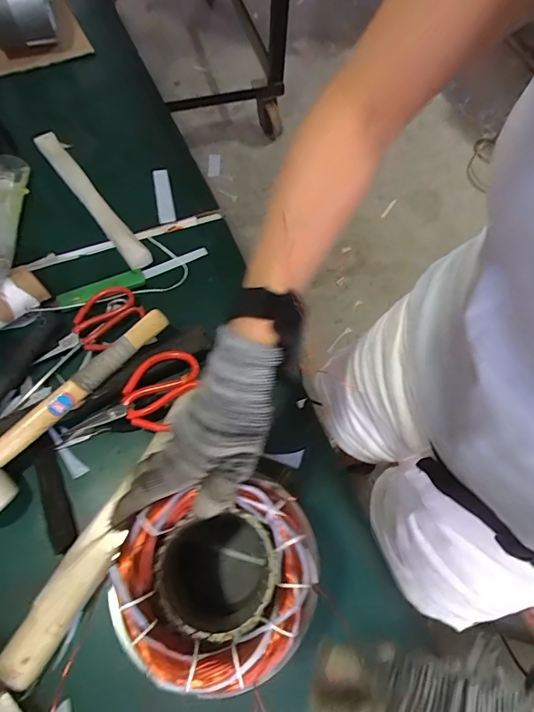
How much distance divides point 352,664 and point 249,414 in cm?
16.0

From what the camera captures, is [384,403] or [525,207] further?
[384,403]

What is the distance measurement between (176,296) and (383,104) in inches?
14.46

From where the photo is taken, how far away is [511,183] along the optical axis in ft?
0.715

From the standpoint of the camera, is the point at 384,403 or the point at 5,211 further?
the point at 5,211

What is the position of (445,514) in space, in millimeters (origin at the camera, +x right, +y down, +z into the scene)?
(168, 148, 396)

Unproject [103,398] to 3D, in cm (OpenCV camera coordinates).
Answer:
(-19.6, 5.1, 50.8)

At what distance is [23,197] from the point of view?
0.612 meters

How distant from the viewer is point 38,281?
547 mm

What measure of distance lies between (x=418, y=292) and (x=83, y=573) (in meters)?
0.435

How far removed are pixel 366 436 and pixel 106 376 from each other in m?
0.339

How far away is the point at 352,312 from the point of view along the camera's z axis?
1395mm

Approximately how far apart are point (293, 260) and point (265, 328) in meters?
0.056

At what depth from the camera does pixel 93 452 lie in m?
0.506

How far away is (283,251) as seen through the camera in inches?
11.89

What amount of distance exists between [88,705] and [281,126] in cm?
182.1

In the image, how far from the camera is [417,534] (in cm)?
46.2

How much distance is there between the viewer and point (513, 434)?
27.9cm

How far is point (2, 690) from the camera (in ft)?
1.266

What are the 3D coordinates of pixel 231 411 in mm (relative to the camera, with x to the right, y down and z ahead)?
(-25, 39, 297)

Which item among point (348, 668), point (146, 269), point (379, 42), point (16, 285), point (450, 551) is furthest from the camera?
point (146, 269)

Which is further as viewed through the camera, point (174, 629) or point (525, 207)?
point (174, 629)

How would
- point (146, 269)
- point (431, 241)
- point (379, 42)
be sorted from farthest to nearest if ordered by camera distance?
1. point (431, 241)
2. point (146, 269)
3. point (379, 42)
